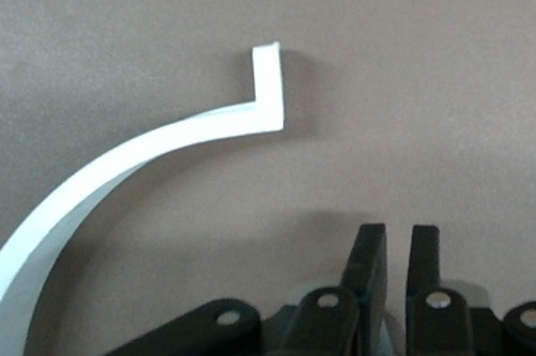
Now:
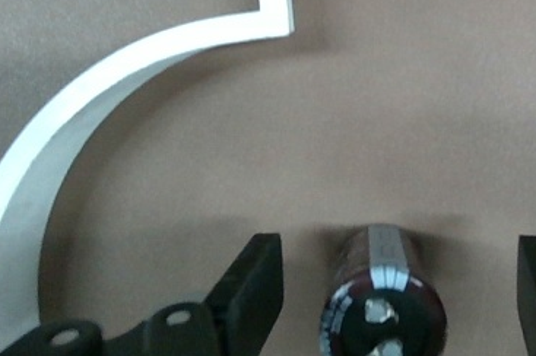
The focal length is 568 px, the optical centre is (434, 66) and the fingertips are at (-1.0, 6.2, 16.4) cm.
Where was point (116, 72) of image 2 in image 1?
[111, 168]
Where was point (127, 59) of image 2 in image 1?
[123, 155]
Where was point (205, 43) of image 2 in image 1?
[200, 137]
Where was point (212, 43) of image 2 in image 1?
[207, 137]
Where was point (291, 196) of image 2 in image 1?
[277, 277]
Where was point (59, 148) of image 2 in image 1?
[49, 242]
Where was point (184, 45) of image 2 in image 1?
[179, 141]
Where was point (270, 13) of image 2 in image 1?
[265, 110]
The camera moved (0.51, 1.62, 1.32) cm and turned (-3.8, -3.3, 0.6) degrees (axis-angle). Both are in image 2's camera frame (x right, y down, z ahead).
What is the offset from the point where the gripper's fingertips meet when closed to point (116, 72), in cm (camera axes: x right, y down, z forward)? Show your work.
Match in image 1: (111, 168)
Lens distortion: small
Without the rotation = (111, 168) rotated by (3.8, 3.3, -0.6) degrees = (157, 130)
Parallax in y = 130 - 72 = 58 px
Pixels from centre = 130 - 66 = 64 px
Depth = (focal length * move down - pixels from centre * move ahead) / parallax = (568 * 1.62 - 64 * 1.32) / 58 = (920.16 - 84.48) / 58 = 835.68 / 58 = 14.4 cm
Right of the camera = (x - centre x) * depth / focal length = (116 - 434) * 14.4 / 568 = -8.1 cm
Down from the camera = (y - centre y) * depth / focal length = (72 - 66) * 14.4 / 568 = 0.2 cm
From the fingertips = (right, down, depth) - fingertips = (-8.1, 0.2, 14.4) - (-1.0, 6.2, 16.4) = (-7.1, -6.0, -2.0) cm
Would the fingertips close on that exact spot? no
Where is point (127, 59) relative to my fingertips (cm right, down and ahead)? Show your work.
Match in image 1: (123, 155)
Lens distortion: small
Without the rotation = (123, 155) rotated by (3.8, 3.3, -0.6) degrees = (167, 118)
Parallax in y = 118 - 59 = 59 px
Pixels from centre = 118 - 66 = 52 px
Depth = (focal length * move down - pixels from centre * move ahead) / parallax = (568 * 1.62 - 52 * 1.32) / 59 = (920.16 - 68.64) / 59 = 851.52 / 59 = 14.4 cm
Right of the camera = (x - centre x) * depth / focal length = (127 - 434) * 14.4 / 568 = -7.8 cm
Down from the camera = (y - centre y) * depth / focal length = (59 - 66) * 14.4 / 568 = -0.2 cm
From the fingertips = (right, down, depth) - fingertips = (-7.8, -0.2, 14.4) - (-1.0, 6.2, 16.4) = (-6.8, -6.4, -2.0) cm
Would the fingertips close on that exact spot? no
